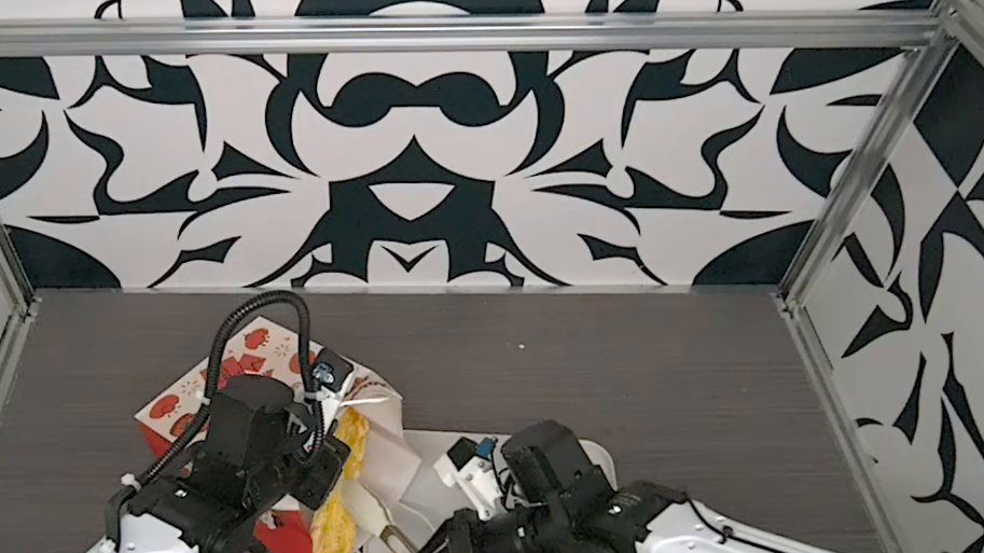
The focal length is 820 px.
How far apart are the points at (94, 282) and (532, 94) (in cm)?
71.1
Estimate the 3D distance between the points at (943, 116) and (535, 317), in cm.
56.9
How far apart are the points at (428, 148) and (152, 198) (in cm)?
39.0
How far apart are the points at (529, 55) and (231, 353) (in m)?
0.51
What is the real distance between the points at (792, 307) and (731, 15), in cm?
50.0
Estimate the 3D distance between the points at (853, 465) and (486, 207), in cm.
60.1
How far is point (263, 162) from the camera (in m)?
1.11
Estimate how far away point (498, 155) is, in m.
1.10
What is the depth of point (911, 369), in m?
1.00
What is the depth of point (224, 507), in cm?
64.2
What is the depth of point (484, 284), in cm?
126.0
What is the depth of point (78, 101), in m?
1.03
